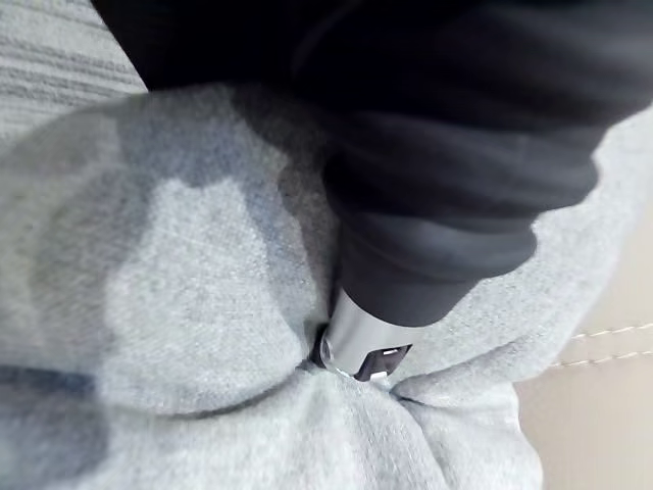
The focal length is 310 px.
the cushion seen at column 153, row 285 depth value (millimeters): 67
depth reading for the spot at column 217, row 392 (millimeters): 70
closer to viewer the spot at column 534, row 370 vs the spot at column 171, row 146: spot at column 171, row 146
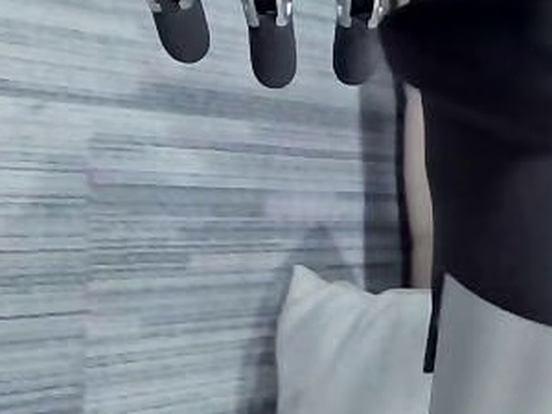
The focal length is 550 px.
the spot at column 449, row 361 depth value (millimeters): 68
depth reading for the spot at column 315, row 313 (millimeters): 658
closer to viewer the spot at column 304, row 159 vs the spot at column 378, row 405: spot at column 378, row 405
